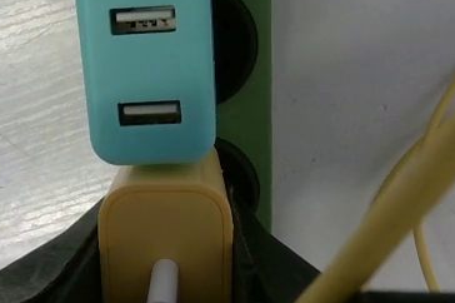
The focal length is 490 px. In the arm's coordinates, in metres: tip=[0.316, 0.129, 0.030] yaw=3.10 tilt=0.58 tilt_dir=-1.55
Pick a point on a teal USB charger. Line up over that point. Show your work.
Teal USB charger: at (145, 21)
Where the gripper would land: (172, 202)
Offset right in the picture: about 0.000 m
Offset up in the picture: about 0.056 m
Picture right, in the arm's axes = (cos(yaw), sin(yaw)) = (cos(3.10), sin(3.10)) = (-0.999, 0.042)
Picture up, in the arm's axes = (-sin(yaw), cos(yaw)) = (-0.042, -0.999)
Move = offset right * picture right + offset up * picture up = 0.000 * (-0.999, 0.042) + 0.056 * (-0.042, -0.999) = (-0.002, -0.056) m
New position = tip + move = (0.316, 0.129) + (-0.002, -0.056) = (0.314, 0.073) m
Distance to move = sqrt((-0.002)^2 + (-0.056)^2) = 0.056 m
Lined up already (within 0.02 m)? 0.056 >= 0.02, so no
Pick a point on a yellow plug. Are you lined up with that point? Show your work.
Yellow plug: at (164, 212)
Where the gripper would land: (172, 202)
Offset right in the picture: about 0.002 m
Offset up in the picture: about 0.018 m (measured parallel to the ground, though from here the point appears below the landing spot)
Picture right, in the arm's axes = (cos(yaw), sin(yaw)) = (cos(3.10), sin(3.10)) = (-0.999, 0.042)
Picture up, in the arm's axes = (-sin(yaw), cos(yaw)) = (-0.042, -0.999)
Move = offset right * picture right + offset up * picture up = 0.002 * (-0.999, 0.042) + 0.018 * (-0.042, -0.999) = (-0.003, -0.018) m
New position = tip + move = (0.316, 0.129) + (-0.003, -0.018) = (0.313, 0.111) m
Distance to move = sqrt((-0.003)^2 + (-0.018)^2) = 0.018 m
Lined up (within 0.02 m)? 0.018 < 0.02, so yes
